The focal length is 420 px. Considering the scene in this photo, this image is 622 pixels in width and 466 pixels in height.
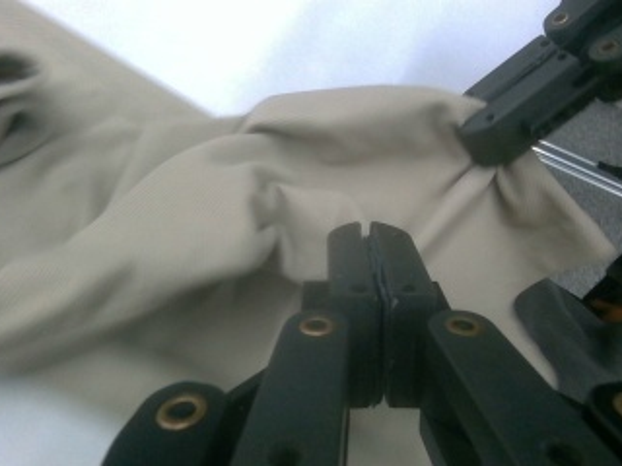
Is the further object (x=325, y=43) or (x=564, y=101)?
(x=325, y=43)

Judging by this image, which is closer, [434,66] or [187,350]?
[187,350]

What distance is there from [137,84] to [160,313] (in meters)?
0.115

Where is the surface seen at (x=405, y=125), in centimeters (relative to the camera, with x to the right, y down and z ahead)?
(2.9, -3.3, 12.7)

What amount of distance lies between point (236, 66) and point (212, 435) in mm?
175

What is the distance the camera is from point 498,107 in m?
0.117

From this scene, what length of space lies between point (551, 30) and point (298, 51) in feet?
0.364

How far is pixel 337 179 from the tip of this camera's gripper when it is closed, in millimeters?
32

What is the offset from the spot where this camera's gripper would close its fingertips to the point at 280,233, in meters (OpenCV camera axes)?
(-0.021, -0.007, 0.000)

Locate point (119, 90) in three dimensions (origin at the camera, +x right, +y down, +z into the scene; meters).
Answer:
(-0.078, -0.059, 0.175)

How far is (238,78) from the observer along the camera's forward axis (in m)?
0.189

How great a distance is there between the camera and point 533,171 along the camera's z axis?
127mm

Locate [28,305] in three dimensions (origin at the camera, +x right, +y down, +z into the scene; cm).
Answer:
(-6.2, 1.6, 9.4)

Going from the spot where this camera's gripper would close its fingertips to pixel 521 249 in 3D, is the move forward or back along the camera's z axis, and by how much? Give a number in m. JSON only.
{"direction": "forward", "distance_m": 0.024}

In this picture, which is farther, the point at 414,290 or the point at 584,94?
the point at 584,94

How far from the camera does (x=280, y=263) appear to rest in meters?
0.113

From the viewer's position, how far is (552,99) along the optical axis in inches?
4.83

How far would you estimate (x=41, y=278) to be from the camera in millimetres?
95

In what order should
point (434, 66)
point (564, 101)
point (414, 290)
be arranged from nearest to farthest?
point (414, 290) < point (564, 101) < point (434, 66)

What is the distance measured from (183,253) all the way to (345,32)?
0.167 meters

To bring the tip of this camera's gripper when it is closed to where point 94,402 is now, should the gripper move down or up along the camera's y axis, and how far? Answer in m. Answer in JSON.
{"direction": "down", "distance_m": 0.032}

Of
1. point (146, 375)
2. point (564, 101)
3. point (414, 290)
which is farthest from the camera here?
point (564, 101)

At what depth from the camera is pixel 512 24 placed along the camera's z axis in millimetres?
242

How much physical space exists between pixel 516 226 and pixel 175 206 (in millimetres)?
106

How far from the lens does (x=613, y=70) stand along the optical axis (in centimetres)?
11.5

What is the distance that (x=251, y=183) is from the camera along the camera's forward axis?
11.4 cm
